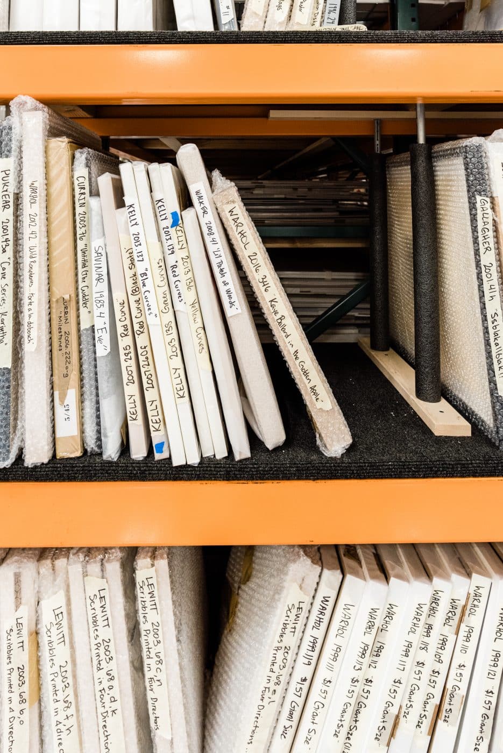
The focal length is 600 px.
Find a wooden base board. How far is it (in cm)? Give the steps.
Pixel: (406, 389)
Edge pixels: (360, 339), (470, 435)
Size in pixels = sqrt((470 - 360)^2 + (435 - 339)^2) = 146 px
True size: about 27.3 cm
Distance = focal length * true size / size in pixels = 600 * 27.3 / 146 = 112.2 cm
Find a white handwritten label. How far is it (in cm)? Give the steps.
Pixel: (143, 347)
Edge pixels: (122, 234), (161, 454)
Size in pixels = sqrt((161 - 122)^2 + (454 - 234)^2) = 223 px
True size: about 35.4 cm
Distance = focal length * true size / size in pixels = 600 * 35.4 / 223 = 95.2 cm
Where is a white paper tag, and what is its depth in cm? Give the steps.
Pixel: (276, 310)
Edge pixels: (227, 205), (324, 410)
Size in pixels = sqrt((324 - 227)^2 + (410 - 205)^2) = 227 px
True size: about 35.9 cm
Distance = focal length * true size / size in pixels = 600 * 35.9 / 227 = 94.9 cm
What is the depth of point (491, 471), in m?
0.95
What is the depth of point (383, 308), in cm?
142.4
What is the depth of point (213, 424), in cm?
97.4
